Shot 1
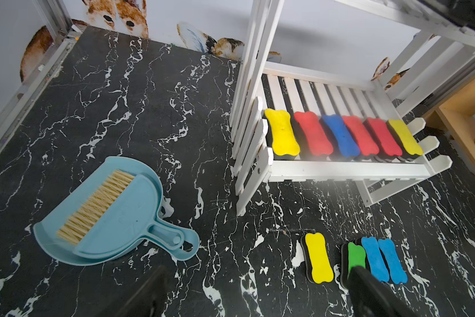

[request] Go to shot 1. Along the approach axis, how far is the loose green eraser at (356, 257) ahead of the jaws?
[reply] 16.9 cm
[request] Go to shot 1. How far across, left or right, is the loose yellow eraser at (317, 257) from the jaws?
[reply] 9.6 cm right
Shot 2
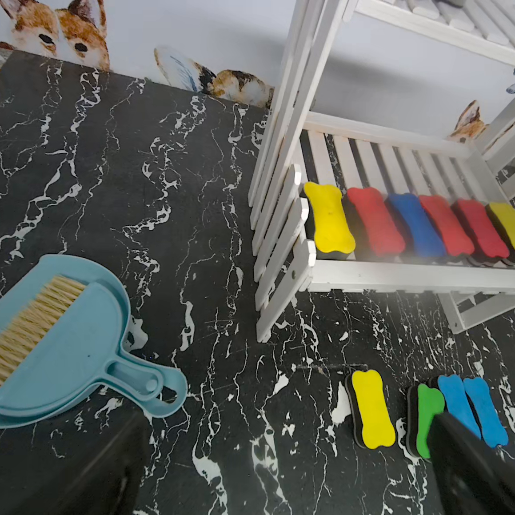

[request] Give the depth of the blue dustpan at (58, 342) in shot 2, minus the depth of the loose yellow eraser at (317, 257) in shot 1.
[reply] -4.5 cm
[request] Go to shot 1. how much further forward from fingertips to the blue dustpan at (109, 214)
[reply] 15.0 cm
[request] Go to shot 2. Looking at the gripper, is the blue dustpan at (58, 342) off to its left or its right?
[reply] left
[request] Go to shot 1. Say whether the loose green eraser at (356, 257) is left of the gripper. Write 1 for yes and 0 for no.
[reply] 0
